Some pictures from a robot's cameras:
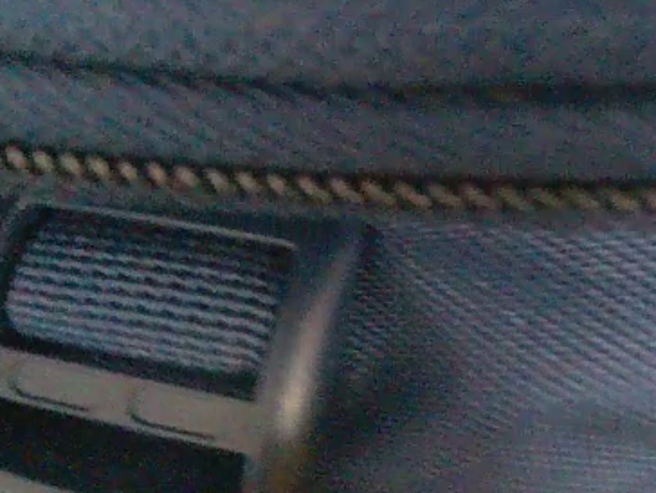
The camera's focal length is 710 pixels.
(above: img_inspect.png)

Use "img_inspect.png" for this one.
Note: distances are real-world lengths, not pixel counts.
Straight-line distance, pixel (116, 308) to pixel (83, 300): 3 millimeters.
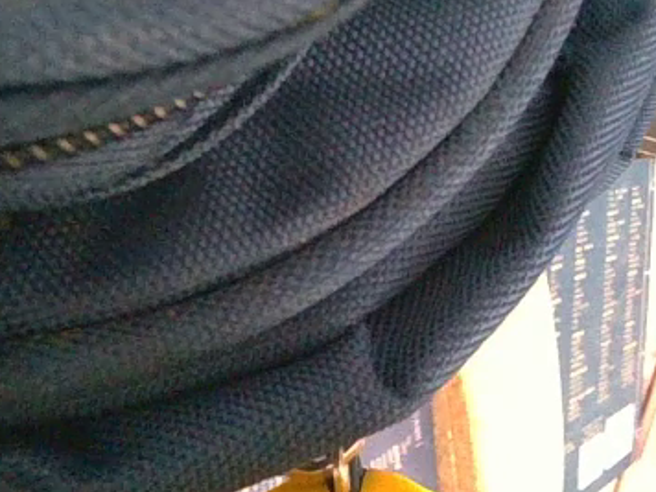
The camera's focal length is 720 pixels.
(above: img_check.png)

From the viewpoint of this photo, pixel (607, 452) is 421 millimeters away.
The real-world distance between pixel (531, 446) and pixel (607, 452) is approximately 126 millimeters.
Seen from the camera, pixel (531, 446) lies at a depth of 323 millimeters.
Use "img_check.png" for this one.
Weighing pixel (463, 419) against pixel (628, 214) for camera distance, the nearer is pixel (463, 419).
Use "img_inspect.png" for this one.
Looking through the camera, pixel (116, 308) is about 77 millimeters away.
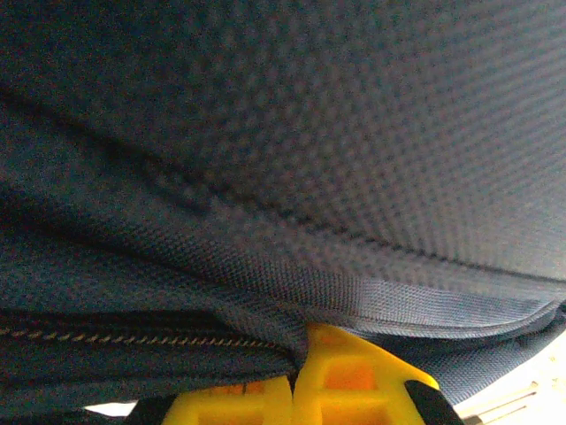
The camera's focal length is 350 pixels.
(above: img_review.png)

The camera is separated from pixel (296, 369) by 68 millimeters.
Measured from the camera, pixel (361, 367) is 71 millimeters away.
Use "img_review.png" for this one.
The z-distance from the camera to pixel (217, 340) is 60 millimeters.
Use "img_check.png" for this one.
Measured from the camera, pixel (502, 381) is 302 millimeters away.
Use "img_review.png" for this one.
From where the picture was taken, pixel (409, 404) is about 56 millimeters away.
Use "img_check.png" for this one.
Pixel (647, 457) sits 450 millimeters from the camera.
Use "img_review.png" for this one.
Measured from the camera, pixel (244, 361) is 61 millimeters away.
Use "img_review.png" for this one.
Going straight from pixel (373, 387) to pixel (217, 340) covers 30 millimeters.
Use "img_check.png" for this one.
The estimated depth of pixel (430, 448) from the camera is 300 millimeters.
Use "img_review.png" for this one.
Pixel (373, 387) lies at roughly 64 millimeters from the camera.
